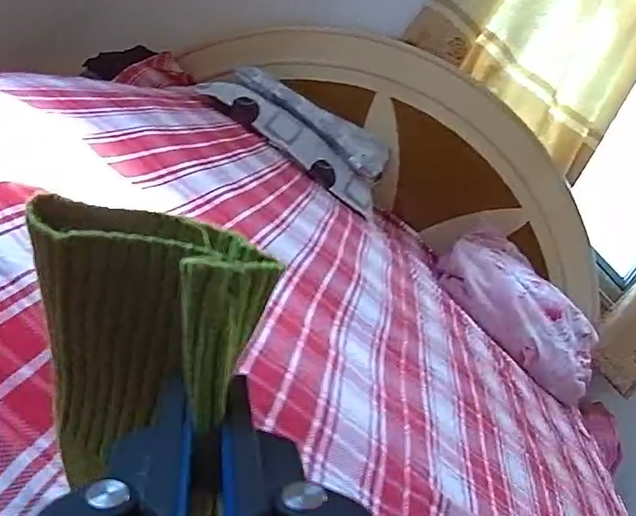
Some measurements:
### please estimate depth for the point at (619, 341)
(1) 1.8 m
(2) 0.9 m
(3) 3.6 m
(1)

### please estimate depth for the point at (488, 318)
(1) 1.4 m
(2) 2.8 m
(1)

### please estimate depth for the point at (88, 413)
(1) 0.2 m
(2) 0.1 m
(2)

### please estimate depth for the point at (548, 204)
(1) 2.5 m
(2) 1.8 m
(2)

### please estimate depth for the point at (195, 32)
(1) 1.8 m
(2) 7.7 m
(3) 3.7 m
(1)

### please estimate depth for the point at (17, 64)
(1) 3.2 m
(2) 1.6 m
(2)

